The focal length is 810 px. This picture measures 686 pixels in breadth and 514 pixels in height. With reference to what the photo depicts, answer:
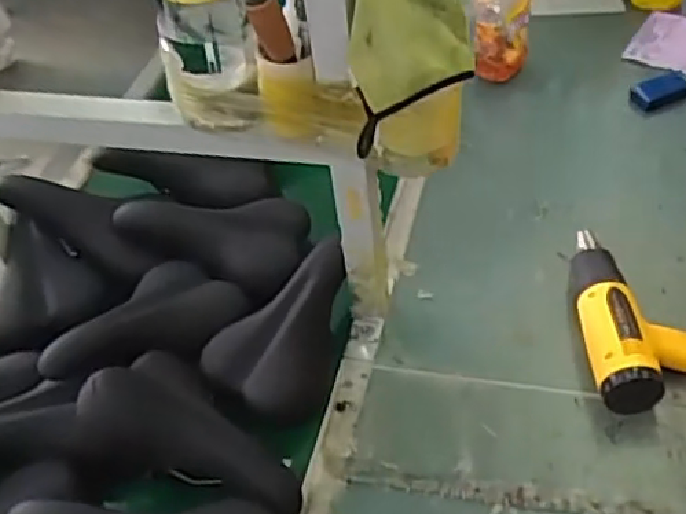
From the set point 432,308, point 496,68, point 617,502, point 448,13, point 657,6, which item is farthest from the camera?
point 657,6

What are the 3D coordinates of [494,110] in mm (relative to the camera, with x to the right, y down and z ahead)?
(245, -237, 1295)

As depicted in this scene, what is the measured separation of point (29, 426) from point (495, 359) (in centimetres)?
54.5

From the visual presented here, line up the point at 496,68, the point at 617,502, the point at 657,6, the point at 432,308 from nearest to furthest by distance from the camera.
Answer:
the point at 617,502 < the point at 432,308 < the point at 496,68 < the point at 657,6

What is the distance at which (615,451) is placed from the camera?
87.8 centimetres

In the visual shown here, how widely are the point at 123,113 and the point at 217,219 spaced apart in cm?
19.1

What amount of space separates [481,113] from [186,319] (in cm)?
58.1

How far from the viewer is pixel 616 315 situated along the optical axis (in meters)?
0.923

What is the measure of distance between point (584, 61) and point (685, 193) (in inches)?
13.90

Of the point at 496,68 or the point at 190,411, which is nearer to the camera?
the point at 190,411

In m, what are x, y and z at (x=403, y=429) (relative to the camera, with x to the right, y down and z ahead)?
(0.070, 0.200, 0.930)

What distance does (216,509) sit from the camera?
2.743 ft

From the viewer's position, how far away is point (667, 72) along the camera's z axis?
1.350m

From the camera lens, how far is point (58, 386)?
3.053 feet

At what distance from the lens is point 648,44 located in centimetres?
140.0

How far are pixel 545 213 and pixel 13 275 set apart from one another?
28.89 inches

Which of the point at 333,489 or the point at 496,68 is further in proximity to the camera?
the point at 496,68

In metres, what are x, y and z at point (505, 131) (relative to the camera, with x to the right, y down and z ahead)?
(0.257, -0.199, 1.264)

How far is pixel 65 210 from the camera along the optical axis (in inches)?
45.87

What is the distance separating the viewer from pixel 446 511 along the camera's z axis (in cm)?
85.4

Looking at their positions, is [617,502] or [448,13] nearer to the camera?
[448,13]

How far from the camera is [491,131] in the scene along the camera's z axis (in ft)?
4.133

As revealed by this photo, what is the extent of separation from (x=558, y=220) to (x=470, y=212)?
0.127 m
